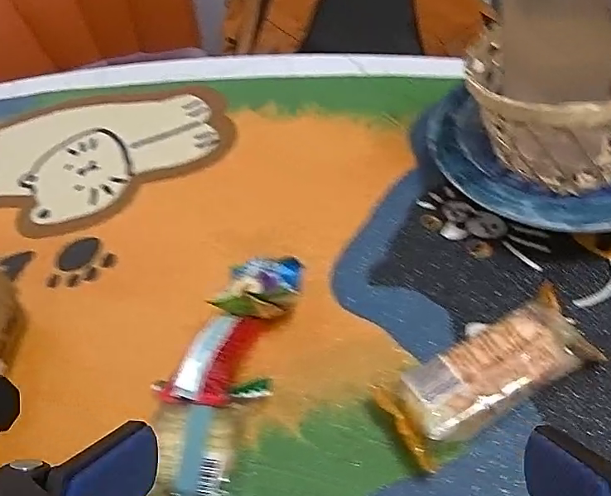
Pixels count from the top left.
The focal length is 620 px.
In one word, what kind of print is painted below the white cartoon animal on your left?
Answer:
Pawprint
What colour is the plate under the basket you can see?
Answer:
The plate under the basket is blue.
Find the distance between the cracker packet at pixel (486, 377) and the camera.
Answer:
about 10.2 in
Which one is more in the foreground, the point at (31, 37) or the wicker basket at pixel (565, 133)?
Answer:
the wicker basket at pixel (565, 133)
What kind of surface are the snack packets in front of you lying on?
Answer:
A painted tabletop
Tell me how far into the scene the point at (191, 174) sits, measured from the camera.
Answer:
about 17.5 in
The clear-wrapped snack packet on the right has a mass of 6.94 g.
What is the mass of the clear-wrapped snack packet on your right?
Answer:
The clear-wrapped snack packet on the right has a mass of 6.94 g.
